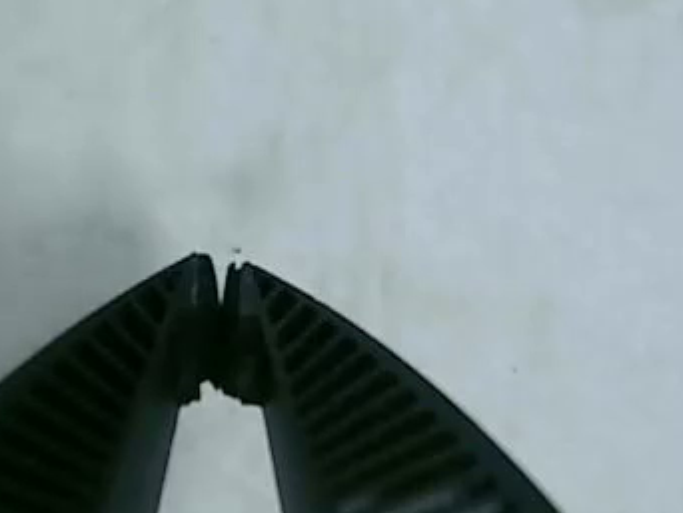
Estimate how far the spot at pixel x=276, y=298 lies from the spot at pixel x=366, y=220 in the physical scene. Give it in cm.
5.6
Work out how far the spot at pixel x=44, y=438 is from the spot at pixel x=518, y=320. Give it in cm.
11.7
I want to know how far the spot at pixel x=44, y=438 is from the camera. Give it in cm.
9.4
